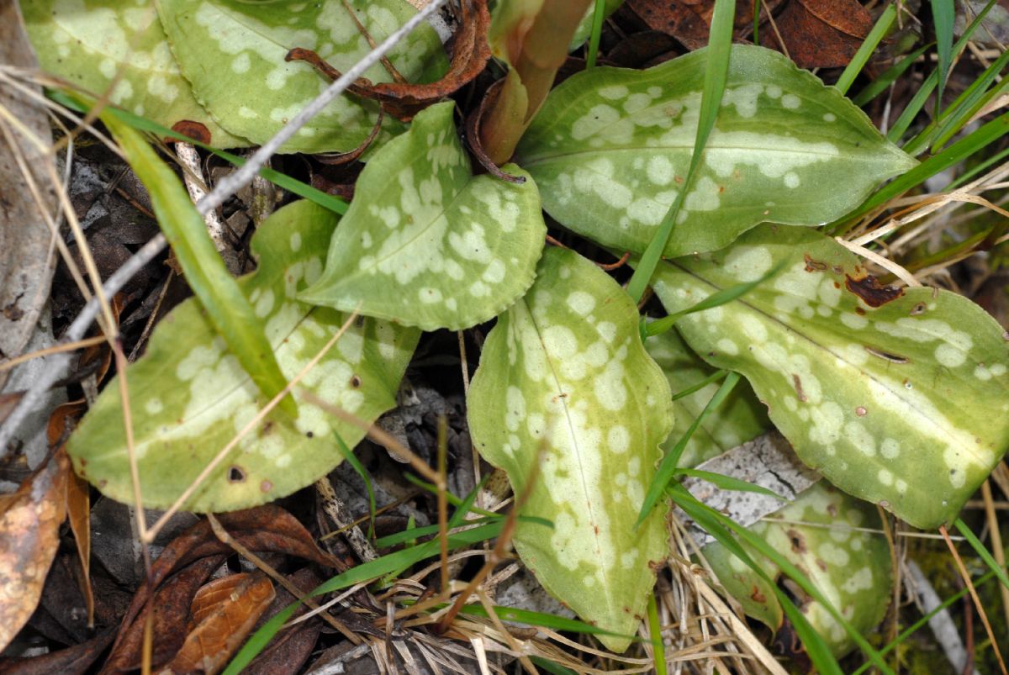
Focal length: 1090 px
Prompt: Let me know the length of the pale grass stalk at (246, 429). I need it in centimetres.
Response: around 5 centimeters

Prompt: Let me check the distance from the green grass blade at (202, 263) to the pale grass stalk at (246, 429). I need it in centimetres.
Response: around 3 centimeters

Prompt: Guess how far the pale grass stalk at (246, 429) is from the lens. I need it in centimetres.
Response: around 19 centimeters

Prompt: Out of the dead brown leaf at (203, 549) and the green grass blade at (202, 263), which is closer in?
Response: the green grass blade

